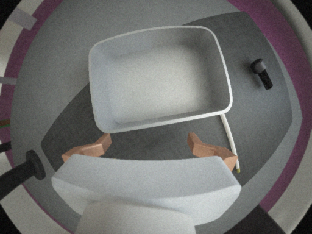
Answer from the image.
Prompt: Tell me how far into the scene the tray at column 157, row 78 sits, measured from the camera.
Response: roughly 13.7 cm

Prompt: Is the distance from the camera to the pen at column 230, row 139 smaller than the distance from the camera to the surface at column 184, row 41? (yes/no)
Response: no

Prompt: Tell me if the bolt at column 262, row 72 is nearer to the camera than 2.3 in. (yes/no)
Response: no

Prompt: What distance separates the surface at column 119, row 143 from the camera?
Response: roughly 14.9 cm

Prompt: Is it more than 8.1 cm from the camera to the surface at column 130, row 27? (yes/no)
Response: yes

